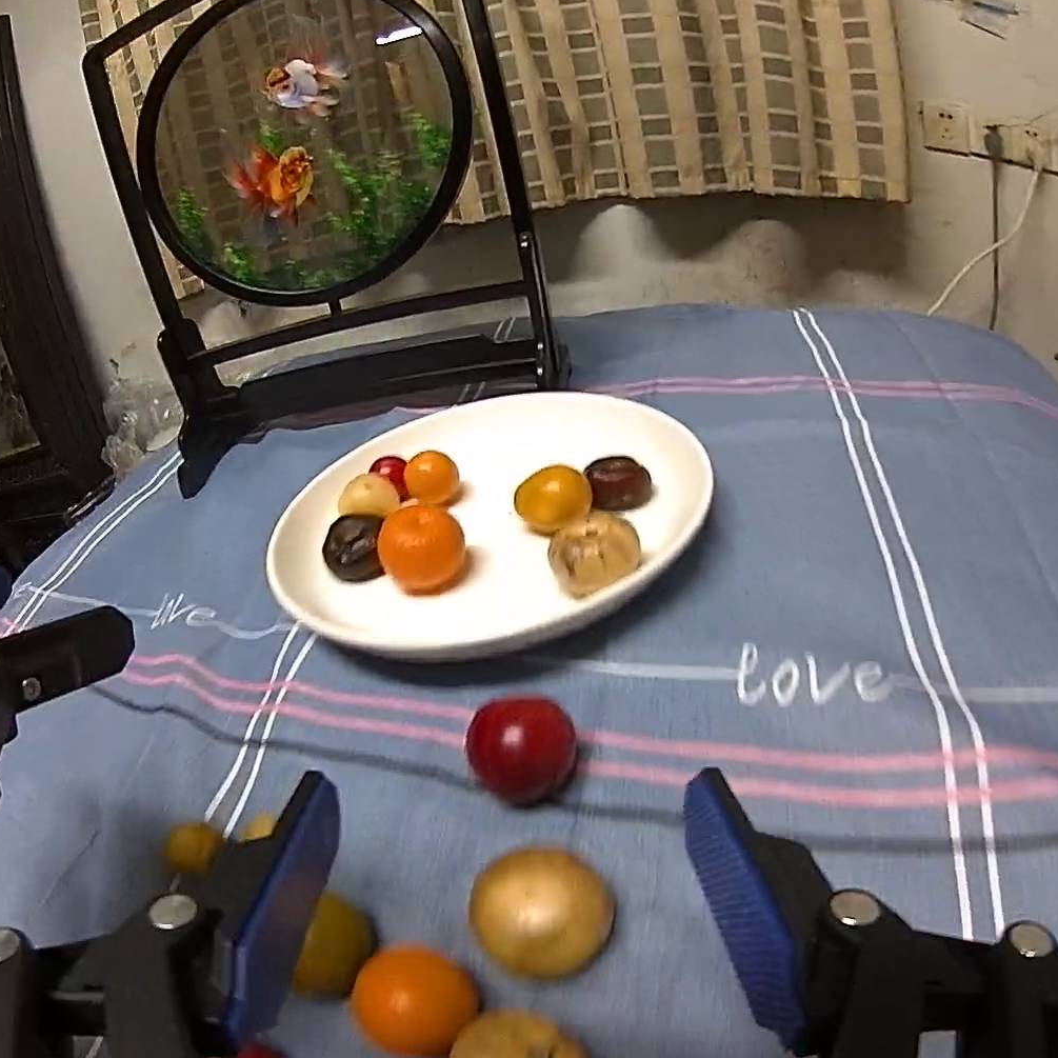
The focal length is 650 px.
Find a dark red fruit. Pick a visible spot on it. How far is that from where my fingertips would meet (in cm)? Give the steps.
Where the fingertips would meet: at (521, 795), depth: about 12.9 cm
Dark red fruit: at (521, 744), depth: about 22.6 cm
Forward = object depth - fingertip depth = 22.6 - 12.9 = 9.7 cm
Right of the fingertips: about 0.1 cm
Down from the fingertips: about 0.9 cm
Total distance = sqrt(forward^2 + right^2 + down^2) = sqrt(9.7^2 + 0.1^2 + 0.9^2) = 9.7 cm
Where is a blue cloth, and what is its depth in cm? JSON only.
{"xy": [947, 649], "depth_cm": 23.8}
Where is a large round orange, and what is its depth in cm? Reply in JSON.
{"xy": [410, 1000], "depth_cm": 16.2}
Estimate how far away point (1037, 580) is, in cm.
24.7
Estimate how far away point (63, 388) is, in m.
1.24
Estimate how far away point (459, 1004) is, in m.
0.17
